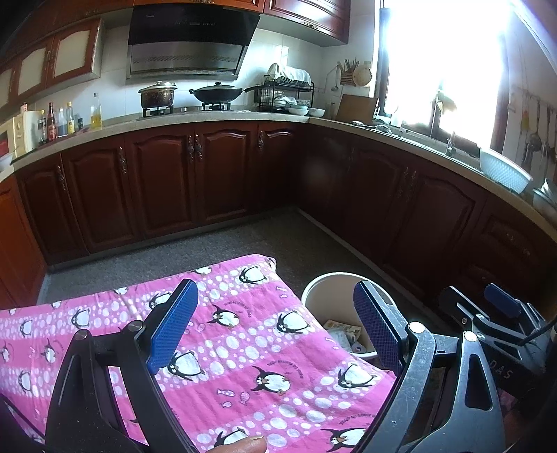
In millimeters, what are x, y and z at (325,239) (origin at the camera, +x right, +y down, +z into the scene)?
(358, 82, 1525)

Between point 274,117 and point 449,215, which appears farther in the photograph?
point 274,117

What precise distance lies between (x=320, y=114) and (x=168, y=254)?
5.174 feet

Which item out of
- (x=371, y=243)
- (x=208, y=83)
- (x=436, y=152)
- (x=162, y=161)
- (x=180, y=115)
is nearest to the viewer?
(x=436, y=152)

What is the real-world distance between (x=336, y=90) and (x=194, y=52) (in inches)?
52.24

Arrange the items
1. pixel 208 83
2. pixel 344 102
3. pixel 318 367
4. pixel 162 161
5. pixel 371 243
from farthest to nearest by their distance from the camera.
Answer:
pixel 344 102 > pixel 208 83 > pixel 371 243 > pixel 162 161 > pixel 318 367

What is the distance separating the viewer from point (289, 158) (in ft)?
4.938

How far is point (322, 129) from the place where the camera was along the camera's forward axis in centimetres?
130.6

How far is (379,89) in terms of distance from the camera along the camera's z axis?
4.677 ft

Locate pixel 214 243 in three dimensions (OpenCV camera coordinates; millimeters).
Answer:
(-408, 100, 1378)

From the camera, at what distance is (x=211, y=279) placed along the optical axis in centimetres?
41.6

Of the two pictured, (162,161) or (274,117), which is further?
(274,117)

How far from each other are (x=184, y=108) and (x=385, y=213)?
4.503ft

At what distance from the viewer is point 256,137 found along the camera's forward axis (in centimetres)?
127.9

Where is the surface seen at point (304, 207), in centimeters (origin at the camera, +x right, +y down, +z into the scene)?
(22.4, -16.8, 170.6)

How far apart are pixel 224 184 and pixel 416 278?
1.284 meters

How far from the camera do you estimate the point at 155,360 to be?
6.1cm

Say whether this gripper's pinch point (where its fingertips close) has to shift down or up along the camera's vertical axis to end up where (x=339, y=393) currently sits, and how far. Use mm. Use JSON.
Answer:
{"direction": "down", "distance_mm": 192}

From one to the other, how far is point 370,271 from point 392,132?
42.08 inches

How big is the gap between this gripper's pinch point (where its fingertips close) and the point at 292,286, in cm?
104.1

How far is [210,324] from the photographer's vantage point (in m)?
0.329

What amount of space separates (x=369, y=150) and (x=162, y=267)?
1.355 m

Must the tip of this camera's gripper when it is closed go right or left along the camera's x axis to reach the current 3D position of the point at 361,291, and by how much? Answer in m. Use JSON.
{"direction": "right", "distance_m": 0.046}

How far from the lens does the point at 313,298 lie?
0.572m

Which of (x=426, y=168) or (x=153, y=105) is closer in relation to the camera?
(x=426, y=168)

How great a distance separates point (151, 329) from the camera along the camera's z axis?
0.070m

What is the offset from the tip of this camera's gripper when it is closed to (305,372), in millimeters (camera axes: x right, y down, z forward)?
(44, 180, 136)
